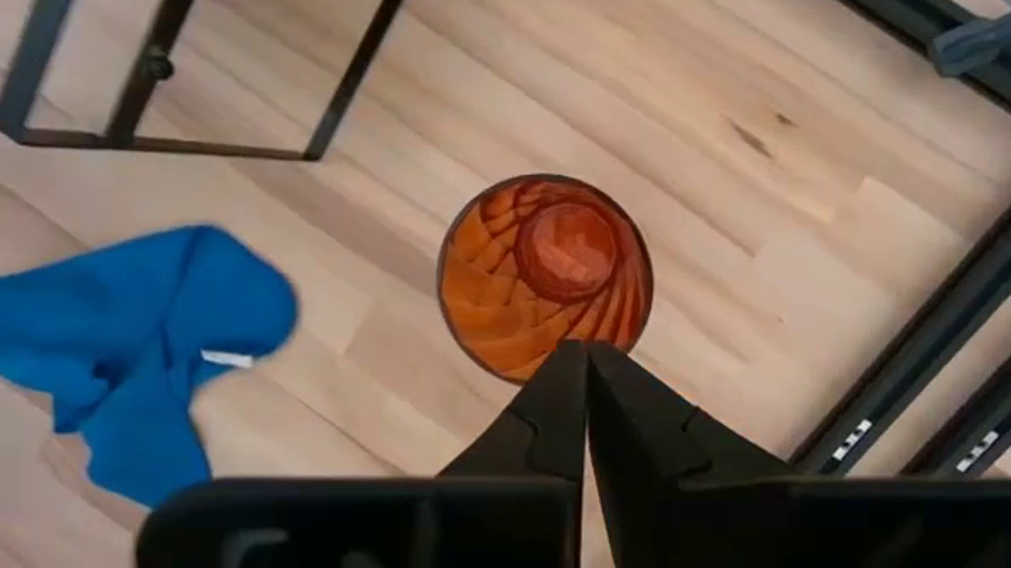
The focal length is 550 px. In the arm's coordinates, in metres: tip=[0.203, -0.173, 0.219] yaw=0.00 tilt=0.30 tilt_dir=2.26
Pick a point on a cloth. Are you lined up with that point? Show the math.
Cloth: pixel (114, 314)
Going straight down, the gripper lands at: (627, 249)
Gap right in the image: about -0.343 m
Gap up in the image: about -0.050 m
Image right, in the arm's axes = (cos(yaw), sin(yaw)) = (cos(0.00), sin(0.00)) = (1.000, 0.000)
Image up, in the arm's axes = (-sin(yaw), cos(yaw)) = (0.000, 1.000)
Move = gap right * image right + gap up * image up = -0.343 * (1.000, 0.000) + (-0.050) * (0.000, 1.000) = (-0.343, -0.050) m
Target = tip + move = (0.203, -0.173) + (-0.343, -0.050) = (-0.140, -0.223) m
Length of the move = sqrt((-0.343)^2 + (-0.050)^2) = 0.347 m
Lined up (within 0.02 m)? 0.347 >= 0.02, so no
